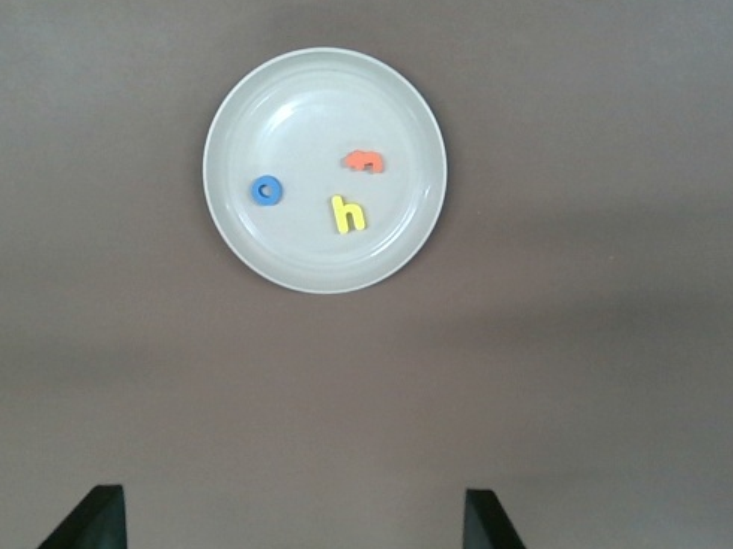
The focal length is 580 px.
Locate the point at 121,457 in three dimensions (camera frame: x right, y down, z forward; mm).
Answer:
(-249, 186, 568)

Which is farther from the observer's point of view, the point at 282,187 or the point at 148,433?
the point at 148,433

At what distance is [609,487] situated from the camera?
0.579 metres

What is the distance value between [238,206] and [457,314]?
217 millimetres

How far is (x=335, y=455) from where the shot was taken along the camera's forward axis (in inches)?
22.36

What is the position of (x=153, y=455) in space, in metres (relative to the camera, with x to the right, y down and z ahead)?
(-0.216, 0.184, 0.567)

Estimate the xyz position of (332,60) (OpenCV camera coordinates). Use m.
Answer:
(-0.027, -0.168, 0.456)

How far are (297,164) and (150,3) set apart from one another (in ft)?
0.564

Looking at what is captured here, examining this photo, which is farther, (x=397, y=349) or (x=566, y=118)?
(x=397, y=349)

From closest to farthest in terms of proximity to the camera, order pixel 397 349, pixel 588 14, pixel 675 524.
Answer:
pixel 588 14
pixel 397 349
pixel 675 524

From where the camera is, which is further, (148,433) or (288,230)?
(148,433)

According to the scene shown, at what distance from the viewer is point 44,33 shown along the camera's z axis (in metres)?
0.461

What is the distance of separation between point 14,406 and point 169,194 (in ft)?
0.900

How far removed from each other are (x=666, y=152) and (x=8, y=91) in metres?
0.554

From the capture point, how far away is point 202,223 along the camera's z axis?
1.658 feet

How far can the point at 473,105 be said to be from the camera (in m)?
0.482

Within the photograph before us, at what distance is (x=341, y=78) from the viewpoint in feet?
1.528

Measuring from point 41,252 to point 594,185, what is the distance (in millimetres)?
492

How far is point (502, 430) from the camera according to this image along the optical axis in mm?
562

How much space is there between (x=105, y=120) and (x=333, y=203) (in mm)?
206

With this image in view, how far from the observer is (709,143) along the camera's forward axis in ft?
1.617

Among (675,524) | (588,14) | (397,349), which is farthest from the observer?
(675,524)

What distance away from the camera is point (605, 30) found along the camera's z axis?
46.9cm
